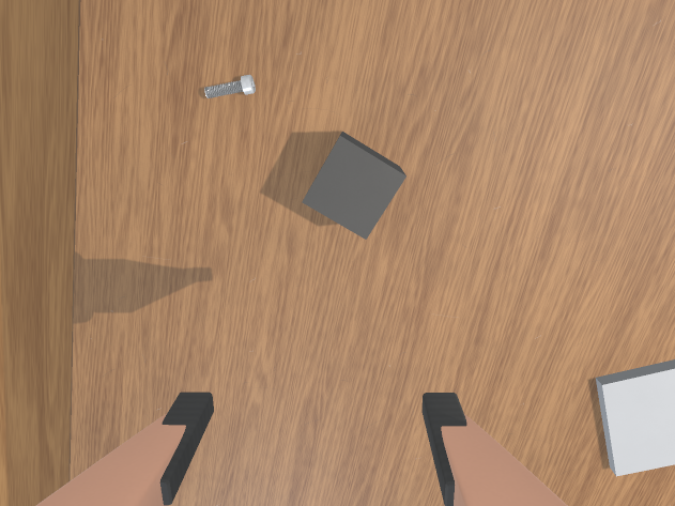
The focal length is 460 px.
How far is the block located at column 354, row 185 from me, looking through this camera? 22.3 cm
In this picture, how far from the camera is the tile located at column 642, row 416? 29.0 cm
How far from the camera would you say the bolt located at column 232, row 88 is? 24.0 cm
From this vantage point, how far off is pixel column 216, row 59? 24.3 cm
How far back from the lens is pixel column 205, row 108? 25.1 cm
Which lies at a shorter distance from the camera: pixel column 80, row 232 or pixel column 3, row 451? pixel column 80, row 232
